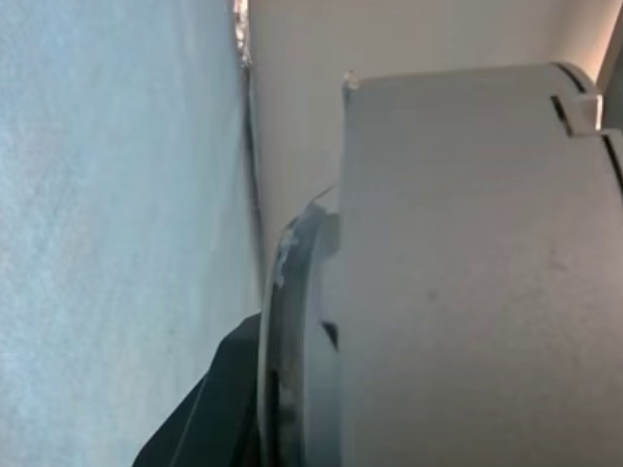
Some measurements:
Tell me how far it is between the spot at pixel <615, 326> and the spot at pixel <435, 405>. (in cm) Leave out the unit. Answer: 2.0
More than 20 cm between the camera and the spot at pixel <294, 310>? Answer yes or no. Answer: No
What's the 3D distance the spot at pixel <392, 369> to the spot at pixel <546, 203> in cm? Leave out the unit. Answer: 2.5
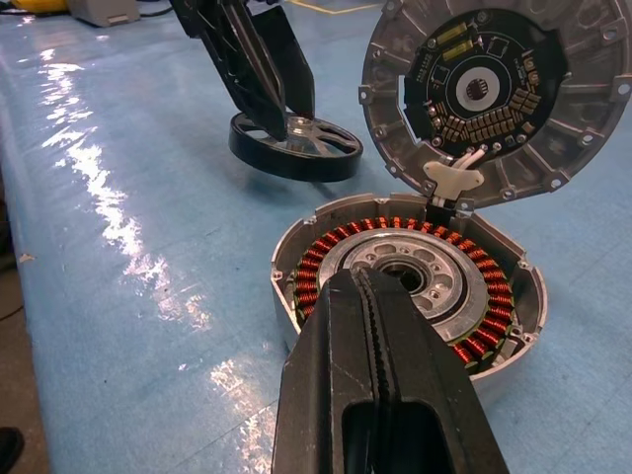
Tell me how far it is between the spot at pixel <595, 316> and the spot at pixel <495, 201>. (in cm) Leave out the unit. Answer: 7.2
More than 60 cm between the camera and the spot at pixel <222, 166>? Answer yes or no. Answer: No
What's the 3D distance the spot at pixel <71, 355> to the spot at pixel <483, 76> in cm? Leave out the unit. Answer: 19.8
